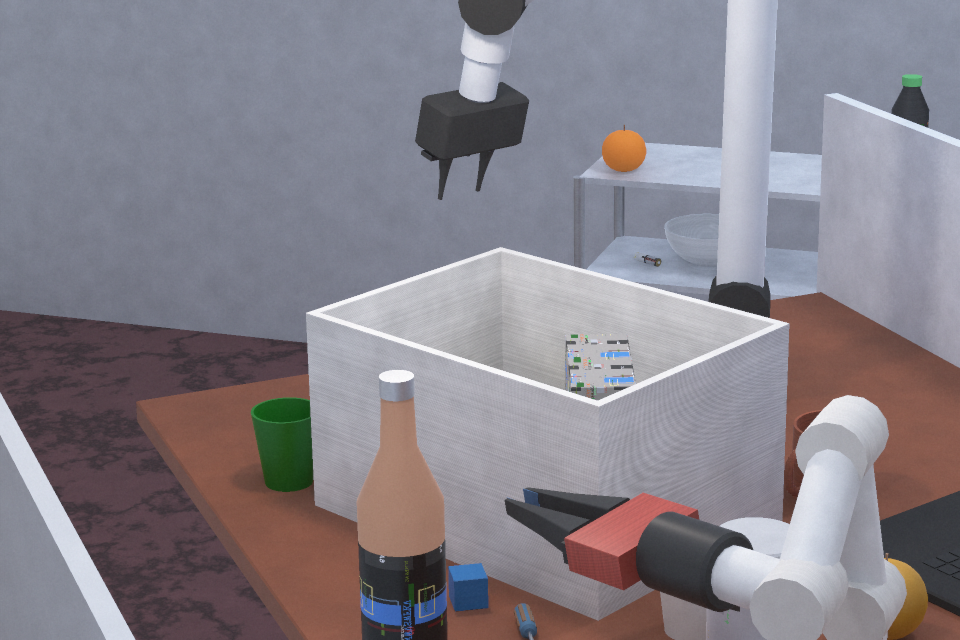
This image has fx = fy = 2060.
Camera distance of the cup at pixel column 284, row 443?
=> 2.23 metres
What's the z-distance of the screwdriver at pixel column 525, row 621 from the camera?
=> 1.93 metres
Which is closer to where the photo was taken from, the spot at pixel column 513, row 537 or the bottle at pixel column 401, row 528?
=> The bottle at pixel column 401, row 528
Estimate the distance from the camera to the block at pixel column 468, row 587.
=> 1.98 metres
